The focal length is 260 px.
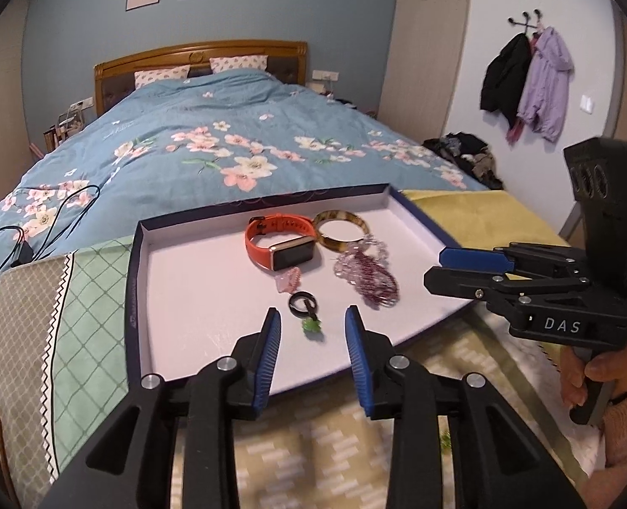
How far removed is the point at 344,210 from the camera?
306 mm

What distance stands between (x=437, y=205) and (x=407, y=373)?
338 millimetres

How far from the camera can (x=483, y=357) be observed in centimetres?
17.6

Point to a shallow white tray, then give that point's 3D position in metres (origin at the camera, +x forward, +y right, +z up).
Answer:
[192,288], at (0.199, -0.101, -0.029)

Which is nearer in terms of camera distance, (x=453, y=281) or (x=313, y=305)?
(x=453, y=281)

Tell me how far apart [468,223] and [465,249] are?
7.89 inches

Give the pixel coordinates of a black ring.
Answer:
(302,304)

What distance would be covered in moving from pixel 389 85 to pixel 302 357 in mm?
2722

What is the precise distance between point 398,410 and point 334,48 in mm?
2586

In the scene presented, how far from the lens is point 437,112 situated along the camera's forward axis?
1.694 metres

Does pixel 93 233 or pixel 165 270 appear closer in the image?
pixel 165 270

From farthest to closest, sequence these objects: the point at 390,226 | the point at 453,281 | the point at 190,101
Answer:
the point at 190,101 → the point at 390,226 → the point at 453,281

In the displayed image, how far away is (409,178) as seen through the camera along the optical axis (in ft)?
2.044

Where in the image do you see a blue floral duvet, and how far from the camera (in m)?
[226, 154], 0.528 m

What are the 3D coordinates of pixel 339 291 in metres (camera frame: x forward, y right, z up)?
(0.218, 0.022, -0.031)

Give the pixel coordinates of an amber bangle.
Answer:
[340, 230]

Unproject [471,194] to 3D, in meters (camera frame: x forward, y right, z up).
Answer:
(0.406, 0.291, 0.108)

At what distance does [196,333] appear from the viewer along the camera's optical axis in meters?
0.170

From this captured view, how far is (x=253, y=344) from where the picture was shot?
0.093 meters

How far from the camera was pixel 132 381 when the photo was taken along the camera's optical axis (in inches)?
4.27

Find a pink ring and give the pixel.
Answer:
(287, 281)

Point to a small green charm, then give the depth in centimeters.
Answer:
(312,325), 17.9 centimeters

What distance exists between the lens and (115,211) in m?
0.346
